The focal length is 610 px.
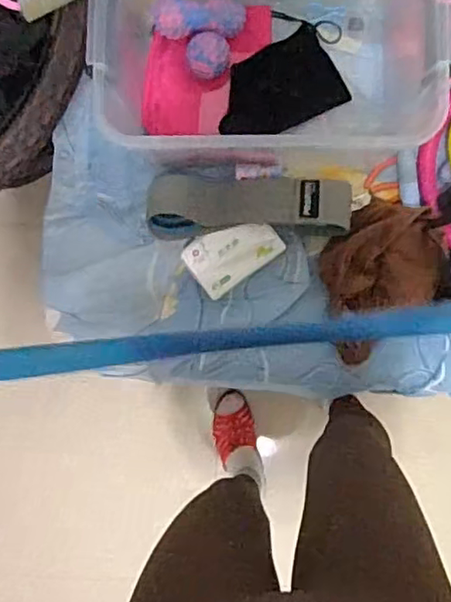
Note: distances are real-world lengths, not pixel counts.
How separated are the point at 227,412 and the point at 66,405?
347 millimetres

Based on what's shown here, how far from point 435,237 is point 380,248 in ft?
0.277

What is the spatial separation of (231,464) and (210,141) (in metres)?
0.695

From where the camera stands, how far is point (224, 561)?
2.500 ft

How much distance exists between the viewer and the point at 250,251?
911 millimetres

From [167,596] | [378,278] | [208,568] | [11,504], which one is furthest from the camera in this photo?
[11,504]

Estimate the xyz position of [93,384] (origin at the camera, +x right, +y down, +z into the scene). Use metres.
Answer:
(-0.291, 0.182, 1.357)

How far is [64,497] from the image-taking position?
52.75 inches

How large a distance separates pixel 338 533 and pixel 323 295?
359mm

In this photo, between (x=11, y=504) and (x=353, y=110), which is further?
(x=11, y=504)

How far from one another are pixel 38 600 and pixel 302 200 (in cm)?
100.6

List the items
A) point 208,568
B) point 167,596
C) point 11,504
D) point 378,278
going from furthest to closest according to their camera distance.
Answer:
point 11,504 > point 378,278 > point 208,568 > point 167,596

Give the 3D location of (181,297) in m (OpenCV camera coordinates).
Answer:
(-0.070, -0.007, 0.969)

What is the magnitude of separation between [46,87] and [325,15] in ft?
1.503

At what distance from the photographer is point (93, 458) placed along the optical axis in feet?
4.479

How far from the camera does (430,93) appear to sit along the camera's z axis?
2.531 ft

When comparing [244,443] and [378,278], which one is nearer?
[378,278]

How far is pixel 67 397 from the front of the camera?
52.35 inches

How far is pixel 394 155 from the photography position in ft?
3.102

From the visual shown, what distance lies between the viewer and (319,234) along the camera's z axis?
0.950 meters

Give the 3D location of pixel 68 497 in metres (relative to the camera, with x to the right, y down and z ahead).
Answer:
(-0.337, 0.420, 1.344)

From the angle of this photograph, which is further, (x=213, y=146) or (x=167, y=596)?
(x=213, y=146)

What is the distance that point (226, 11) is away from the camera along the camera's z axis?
0.904 metres
